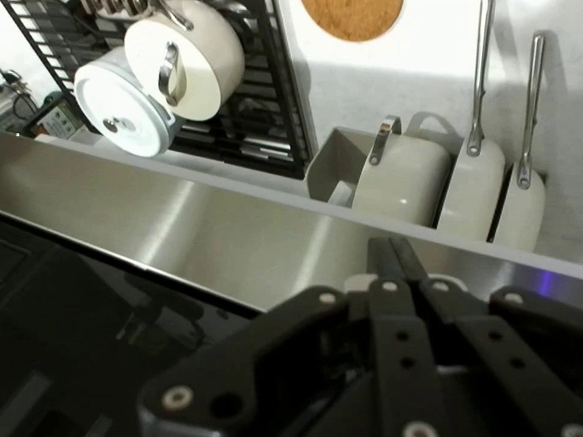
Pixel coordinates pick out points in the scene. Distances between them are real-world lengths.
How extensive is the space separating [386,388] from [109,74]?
97.2 cm

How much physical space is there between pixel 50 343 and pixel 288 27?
71.8cm

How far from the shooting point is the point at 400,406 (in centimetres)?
7.4

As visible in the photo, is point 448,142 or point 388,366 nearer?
point 388,366

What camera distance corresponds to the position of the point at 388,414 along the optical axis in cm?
7.2

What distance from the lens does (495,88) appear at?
719mm

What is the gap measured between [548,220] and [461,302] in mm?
868

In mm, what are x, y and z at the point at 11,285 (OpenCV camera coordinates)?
(-187, 45, 306)

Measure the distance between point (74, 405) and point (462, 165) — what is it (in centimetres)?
59.5

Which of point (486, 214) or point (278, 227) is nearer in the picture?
point (278, 227)

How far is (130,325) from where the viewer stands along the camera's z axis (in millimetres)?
272

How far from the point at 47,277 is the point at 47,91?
4.876 feet

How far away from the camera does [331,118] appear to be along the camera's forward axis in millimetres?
950

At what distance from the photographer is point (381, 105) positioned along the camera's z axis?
86.3 cm

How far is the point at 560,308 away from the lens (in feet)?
0.372

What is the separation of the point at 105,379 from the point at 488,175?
59.4cm

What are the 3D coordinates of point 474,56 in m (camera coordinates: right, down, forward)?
(0.291, -0.258, 0.699)

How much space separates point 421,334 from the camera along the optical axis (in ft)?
0.318

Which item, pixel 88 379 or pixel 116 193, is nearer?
pixel 88 379

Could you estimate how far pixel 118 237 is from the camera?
1.042 ft

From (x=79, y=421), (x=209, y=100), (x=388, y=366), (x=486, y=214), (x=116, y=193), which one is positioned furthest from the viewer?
(x=209, y=100)

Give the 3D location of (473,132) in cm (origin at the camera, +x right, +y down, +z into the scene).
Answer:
(28.5, -13.5, 69.0)

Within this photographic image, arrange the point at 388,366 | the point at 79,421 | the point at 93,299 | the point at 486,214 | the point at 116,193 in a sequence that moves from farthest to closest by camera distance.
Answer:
the point at 486,214 > the point at 116,193 > the point at 93,299 > the point at 79,421 > the point at 388,366
